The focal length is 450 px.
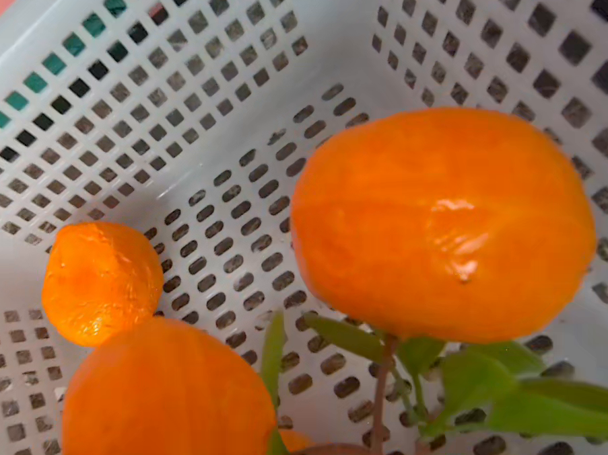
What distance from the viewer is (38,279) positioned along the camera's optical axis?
0.210 meters

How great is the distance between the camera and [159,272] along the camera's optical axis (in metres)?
0.201

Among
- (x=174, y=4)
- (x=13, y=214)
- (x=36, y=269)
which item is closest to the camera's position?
(x=174, y=4)

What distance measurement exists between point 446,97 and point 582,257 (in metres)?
0.085

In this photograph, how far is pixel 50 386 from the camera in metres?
0.189

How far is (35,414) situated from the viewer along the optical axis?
17.6cm

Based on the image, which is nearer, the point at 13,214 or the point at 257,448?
the point at 257,448

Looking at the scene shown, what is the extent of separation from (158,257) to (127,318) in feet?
0.117

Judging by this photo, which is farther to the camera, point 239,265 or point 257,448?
point 239,265

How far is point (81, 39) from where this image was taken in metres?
0.147

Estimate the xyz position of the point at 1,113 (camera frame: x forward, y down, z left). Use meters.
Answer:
(0.151, -0.041, 0.116)

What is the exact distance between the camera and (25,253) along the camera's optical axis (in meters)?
0.200

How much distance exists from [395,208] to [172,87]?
0.120 m

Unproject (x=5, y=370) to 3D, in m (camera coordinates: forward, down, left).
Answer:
(0.175, 0.060, 0.131)

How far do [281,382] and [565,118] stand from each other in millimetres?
128

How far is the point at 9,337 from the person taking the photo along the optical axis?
18.4 cm

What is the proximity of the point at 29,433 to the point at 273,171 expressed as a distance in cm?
15.3

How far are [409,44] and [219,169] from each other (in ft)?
0.308

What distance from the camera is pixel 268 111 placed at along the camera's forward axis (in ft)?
0.710

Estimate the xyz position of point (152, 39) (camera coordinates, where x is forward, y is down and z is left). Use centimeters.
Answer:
(16.2, -6.7, 5.7)

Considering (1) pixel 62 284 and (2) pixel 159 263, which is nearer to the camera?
(1) pixel 62 284

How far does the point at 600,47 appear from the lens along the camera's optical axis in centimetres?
12.7

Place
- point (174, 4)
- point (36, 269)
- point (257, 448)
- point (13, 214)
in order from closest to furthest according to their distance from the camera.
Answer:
point (257, 448) < point (174, 4) < point (13, 214) < point (36, 269)
